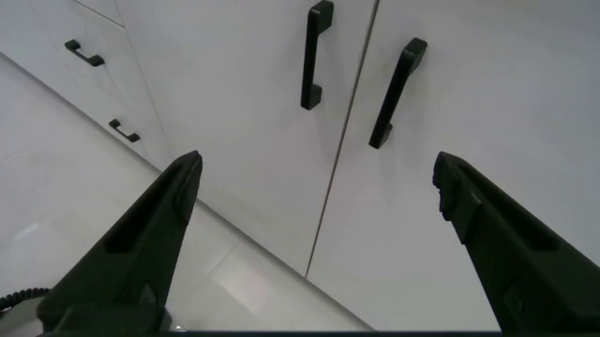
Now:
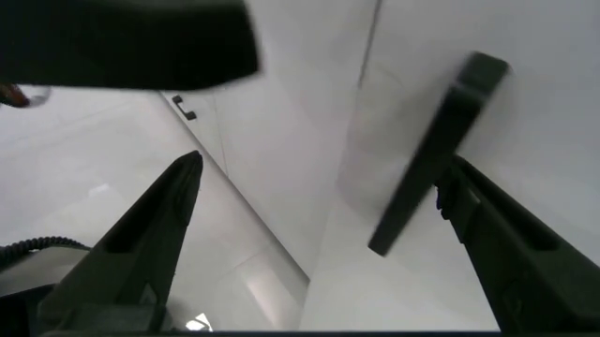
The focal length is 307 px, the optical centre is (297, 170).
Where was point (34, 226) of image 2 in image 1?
out of view
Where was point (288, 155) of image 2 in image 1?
[248, 162]
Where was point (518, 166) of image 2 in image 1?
[424, 149]
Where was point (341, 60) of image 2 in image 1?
[286, 85]
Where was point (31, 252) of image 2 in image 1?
[3, 311]
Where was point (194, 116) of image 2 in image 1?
[137, 137]
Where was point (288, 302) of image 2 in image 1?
[269, 288]
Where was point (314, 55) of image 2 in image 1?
[261, 81]
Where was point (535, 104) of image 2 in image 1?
[425, 110]
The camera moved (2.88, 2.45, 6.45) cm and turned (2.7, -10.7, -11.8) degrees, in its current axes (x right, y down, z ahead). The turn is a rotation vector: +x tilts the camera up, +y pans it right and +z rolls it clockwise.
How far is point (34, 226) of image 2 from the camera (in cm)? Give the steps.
In image 1: out of view, so can't triangulate
Depth ≈ 79.9 cm
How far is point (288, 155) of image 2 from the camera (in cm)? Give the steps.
In image 1: (248, 162)
Lens distortion: small
Corrected for the turn = (248, 162) rotated by (-2.7, 10.7, 11.8) degrees = (307, 173)
Shift in x = 307 − 288 = 19 px
Pixels from centre = 307 − 297 = 10 px
Depth = (focal length × move right − pixels from centre × move ahead) ÷ shift = (307 × 2.88 − 10 × 6.45) ÷ 19 = (884.16 − 64.5) ÷ 19 = 819.66 ÷ 19 = 43.1 cm
